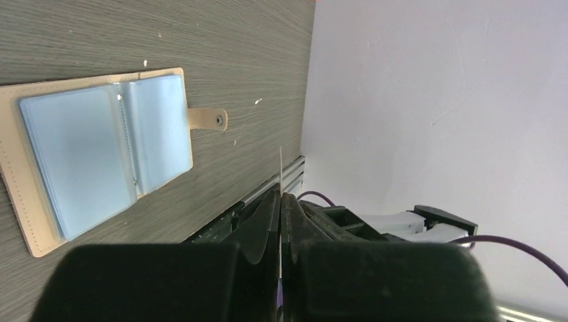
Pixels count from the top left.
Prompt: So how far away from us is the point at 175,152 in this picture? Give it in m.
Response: Estimated at 0.278 m.

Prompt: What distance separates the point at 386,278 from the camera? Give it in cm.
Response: The point at 386,278 sits about 3.2 cm away.

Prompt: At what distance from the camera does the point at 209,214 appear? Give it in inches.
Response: The point at 209,214 sits about 14.8 in away.

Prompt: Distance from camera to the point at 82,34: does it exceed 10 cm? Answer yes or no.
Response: yes

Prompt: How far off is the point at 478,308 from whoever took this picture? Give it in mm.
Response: Its depth is about 30 mm.

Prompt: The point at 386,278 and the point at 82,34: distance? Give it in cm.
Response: I'd say 22.8 cm.

